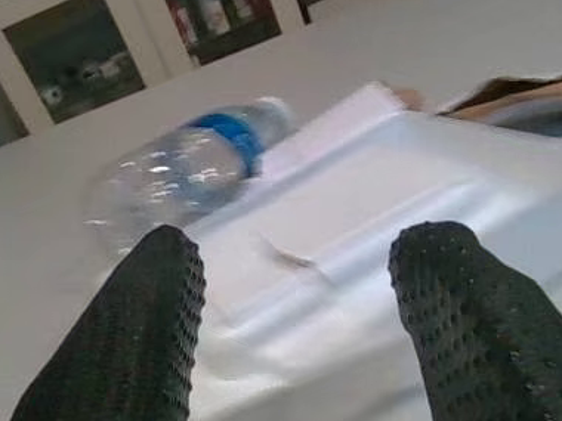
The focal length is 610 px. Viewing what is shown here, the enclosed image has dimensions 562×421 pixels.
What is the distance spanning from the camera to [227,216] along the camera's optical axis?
0.860 feet

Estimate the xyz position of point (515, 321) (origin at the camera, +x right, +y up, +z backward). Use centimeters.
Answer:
(2.7, -1.3, -7.0)

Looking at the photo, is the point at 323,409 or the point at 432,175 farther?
the point at 432,175

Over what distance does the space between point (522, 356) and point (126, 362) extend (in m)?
0.04

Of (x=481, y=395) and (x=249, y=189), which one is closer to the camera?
(x=481, y=395)

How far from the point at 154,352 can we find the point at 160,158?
0.25 m

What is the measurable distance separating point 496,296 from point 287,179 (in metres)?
0.21

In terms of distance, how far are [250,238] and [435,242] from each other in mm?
144

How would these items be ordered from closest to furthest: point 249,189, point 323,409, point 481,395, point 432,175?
point 481,395, point 323,409, point 432,175, point 249,189

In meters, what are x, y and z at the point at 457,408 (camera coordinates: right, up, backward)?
(0.023, -0.025, -0.078)

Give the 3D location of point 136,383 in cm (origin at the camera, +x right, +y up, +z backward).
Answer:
(-1.6, -1.9, -6.4)

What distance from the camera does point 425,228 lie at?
97 mm

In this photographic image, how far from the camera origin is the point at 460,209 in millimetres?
197

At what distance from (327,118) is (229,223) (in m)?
0.10

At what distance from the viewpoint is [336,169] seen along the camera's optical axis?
265 mm

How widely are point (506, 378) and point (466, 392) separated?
0.01 meters

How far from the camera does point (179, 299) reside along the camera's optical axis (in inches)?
3.17

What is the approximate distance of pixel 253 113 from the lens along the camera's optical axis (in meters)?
0.36

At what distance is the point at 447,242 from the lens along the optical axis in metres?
0.09

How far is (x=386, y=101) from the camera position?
0.31 m

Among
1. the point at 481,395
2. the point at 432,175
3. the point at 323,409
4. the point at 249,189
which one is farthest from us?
the point at 249,189

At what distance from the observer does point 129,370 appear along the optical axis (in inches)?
2.57
